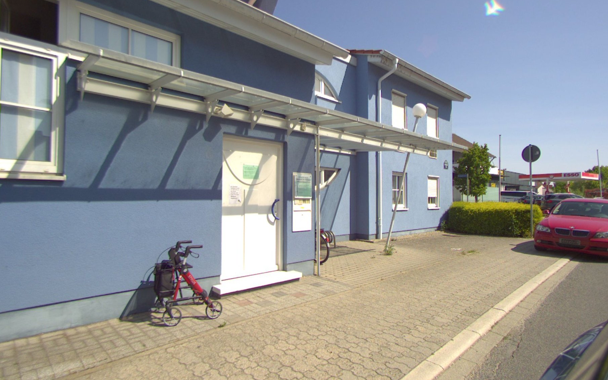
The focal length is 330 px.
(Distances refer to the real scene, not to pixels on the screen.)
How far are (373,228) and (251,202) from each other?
614cm

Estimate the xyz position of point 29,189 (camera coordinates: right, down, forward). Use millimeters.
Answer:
(-2742, -5, 3330)

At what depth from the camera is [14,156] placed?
3365mm

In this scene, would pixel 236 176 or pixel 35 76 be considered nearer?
pixel 35 76

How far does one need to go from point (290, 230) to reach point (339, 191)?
15.9ft

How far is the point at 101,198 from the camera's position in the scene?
12.3 ft

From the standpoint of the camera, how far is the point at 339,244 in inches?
380

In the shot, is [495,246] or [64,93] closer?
[64,93]

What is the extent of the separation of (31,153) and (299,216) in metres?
3.70

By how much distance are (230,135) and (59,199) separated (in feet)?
7.55

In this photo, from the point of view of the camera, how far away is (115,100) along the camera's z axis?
3.87m

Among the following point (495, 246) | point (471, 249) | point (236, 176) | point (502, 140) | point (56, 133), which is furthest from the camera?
point (502, 140)

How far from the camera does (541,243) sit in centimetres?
873

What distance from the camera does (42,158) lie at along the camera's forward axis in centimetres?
354

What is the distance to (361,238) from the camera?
10597 millimetres

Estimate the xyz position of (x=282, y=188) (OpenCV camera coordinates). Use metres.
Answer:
(-0.36, -0.02, 5.73)

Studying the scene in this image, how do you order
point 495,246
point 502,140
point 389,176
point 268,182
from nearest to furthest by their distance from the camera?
point 268,182
point 495,246
point 389,176
point 502,140

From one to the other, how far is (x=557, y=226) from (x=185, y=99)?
9.13m

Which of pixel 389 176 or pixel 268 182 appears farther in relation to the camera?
pixel 389 176

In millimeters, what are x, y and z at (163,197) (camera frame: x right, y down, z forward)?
(-1789, 89, 4234)

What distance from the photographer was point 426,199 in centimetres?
1290

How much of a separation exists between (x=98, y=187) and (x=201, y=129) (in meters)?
1.46

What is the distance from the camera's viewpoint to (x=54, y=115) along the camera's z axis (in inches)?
140
